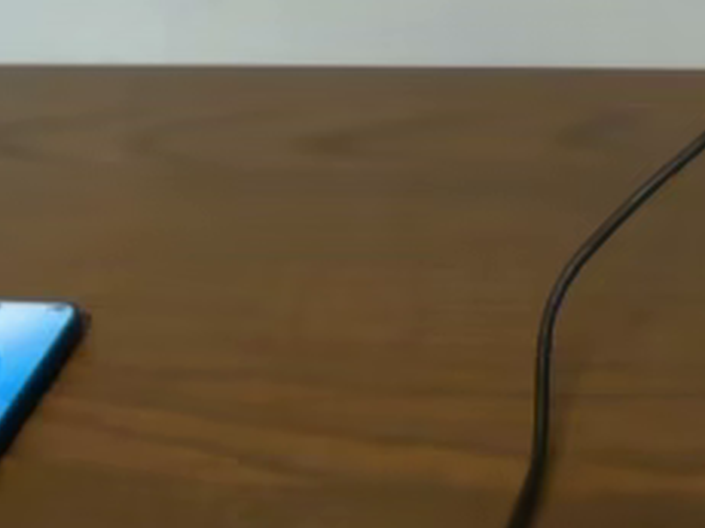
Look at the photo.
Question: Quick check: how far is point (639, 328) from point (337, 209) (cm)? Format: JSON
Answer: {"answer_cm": 16.1}

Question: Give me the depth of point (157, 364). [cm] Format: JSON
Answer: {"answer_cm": 39.2}

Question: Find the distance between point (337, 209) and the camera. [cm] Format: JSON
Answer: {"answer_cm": 47.9}

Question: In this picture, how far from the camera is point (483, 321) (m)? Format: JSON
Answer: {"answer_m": 0.396}

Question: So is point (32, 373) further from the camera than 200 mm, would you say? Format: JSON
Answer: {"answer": true}

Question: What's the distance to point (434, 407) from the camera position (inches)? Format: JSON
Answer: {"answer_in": 14.1}

